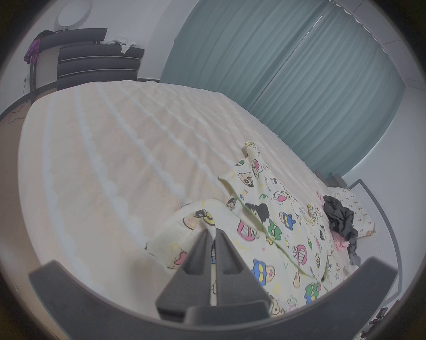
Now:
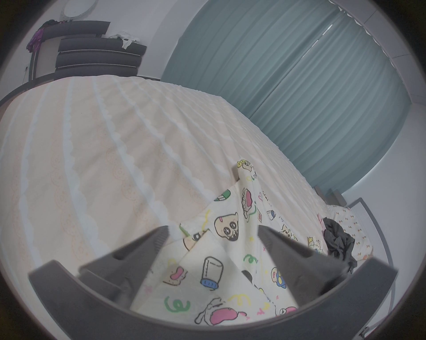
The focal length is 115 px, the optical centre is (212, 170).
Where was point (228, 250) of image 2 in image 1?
[249, 191]
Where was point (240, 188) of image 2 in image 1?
[249, 160]
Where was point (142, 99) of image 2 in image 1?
[166, 100]
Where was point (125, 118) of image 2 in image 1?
[163, 115]
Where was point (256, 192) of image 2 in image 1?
[261, 163]
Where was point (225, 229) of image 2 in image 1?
[245, 180]
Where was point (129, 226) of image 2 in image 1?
[192, 176]
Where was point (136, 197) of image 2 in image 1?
[191, 161]
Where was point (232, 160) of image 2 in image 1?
[241, 144]
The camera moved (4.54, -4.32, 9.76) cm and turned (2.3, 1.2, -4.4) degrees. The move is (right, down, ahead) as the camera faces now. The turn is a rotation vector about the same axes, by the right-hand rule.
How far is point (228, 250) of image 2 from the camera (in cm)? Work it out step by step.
Same point in image 1: (249, 191)
Lens distortion: too large to triangulate
Estimated depth ≈ 12.8 cm
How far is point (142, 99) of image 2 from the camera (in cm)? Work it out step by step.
Same point in image 1: (166, 100)
Lens distortion: too large to triangulate
Estimated depth ≈ 25.7 cm
